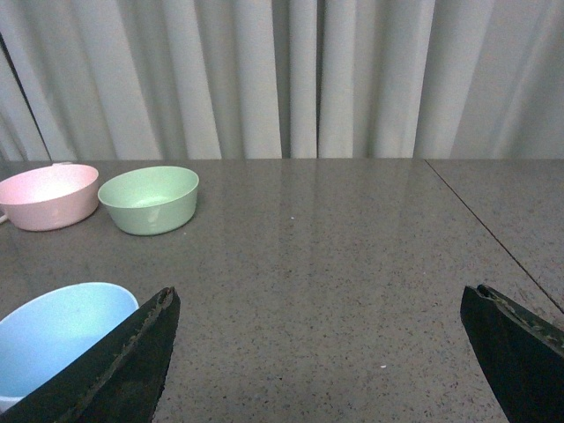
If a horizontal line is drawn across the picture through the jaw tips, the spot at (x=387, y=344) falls below it.
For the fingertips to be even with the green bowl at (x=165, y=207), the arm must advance 26.1 centimetres.
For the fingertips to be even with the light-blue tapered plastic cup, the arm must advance 7.1 centimetres.
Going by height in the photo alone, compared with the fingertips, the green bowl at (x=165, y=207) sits higher.
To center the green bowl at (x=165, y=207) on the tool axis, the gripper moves 13.7 centimetres left and 11.5 centimetres down.
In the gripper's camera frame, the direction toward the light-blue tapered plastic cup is down.
